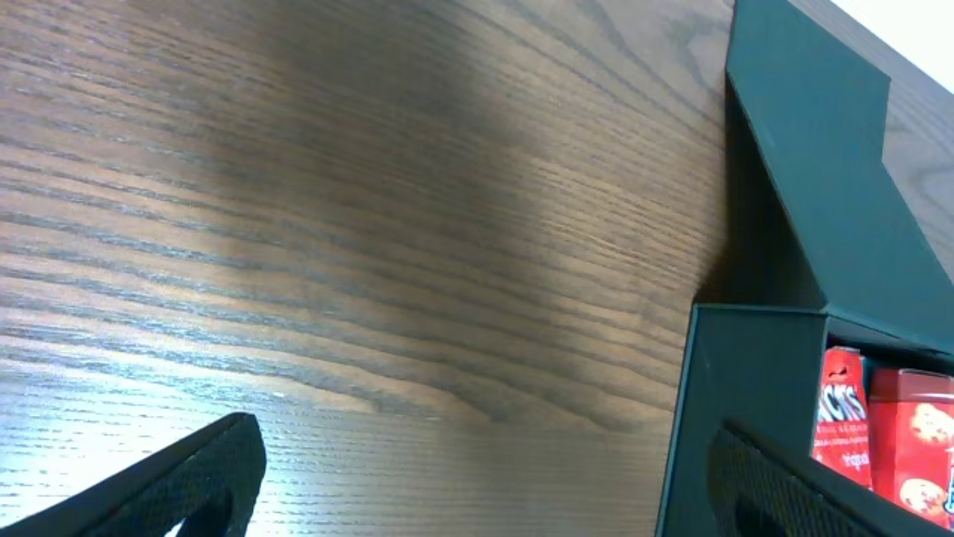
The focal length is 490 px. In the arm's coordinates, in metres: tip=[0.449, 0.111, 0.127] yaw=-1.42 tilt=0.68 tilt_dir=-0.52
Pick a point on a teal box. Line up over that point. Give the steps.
Teal box: at (829, 278)
Where the gripper would land: (343, 358)
Error right in the picture ≈ 0.230 m
Error up in the picture ≈ 0.039 m
Picture right, in the arm's axes = (cos(yaw), sin(yaw)) = (cos(-1.42), sin(-1.42)) = (0.150, -0.989)
Picture up, in the arm's axes = (-sin(yaw), cos(yaw)) = (0.989, 0.150)
Move = error right × picture right + error up × picture up = 0.230 × (0.150, -0.989) + 0.039 × (0.989, 0.150) = (0.073, -0.222) m
New position = tip + move = (0.449, 0.111) + (0.073, -0.222) = (0.522, -0.111) m
Distance to move = √(0.073² + (-0.222)²) = 0.234 m
Lined up before the move (within 0.02 m)? 0.234 ≥ 0.02, so no
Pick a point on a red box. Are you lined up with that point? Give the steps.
Red box: at (913, 394)
Where the gripper would land: (343, 358)
Error right in the picture ≈ 0.327 m
Error up in the picture ≈ -0.030 m
Picture right, in the arm's axes = (cos(yaw), sin(yaw)) = (cos(-1.42), sin(-1.42)) = (0.150, -0.989)
Picture up, in the arm's axes = (-sin(yaw), cos(yaw)) = (0.989, 0.150)
Move = error right × picture right + error up × picture up = 0.327 × (0.150, -0.989) + (-0.030) × (0.989, 0.150) = (0.019, -0.328) m
New position = tip + move = (0.449, 0.111) + (0.019, -0.328) = (0.468, -0.217) m
Distance to move = √(0.019² + (-0.328)²) = 0.329 m
Lined up (within 0.02 m)? 0.329 ≥ 0.02, so no
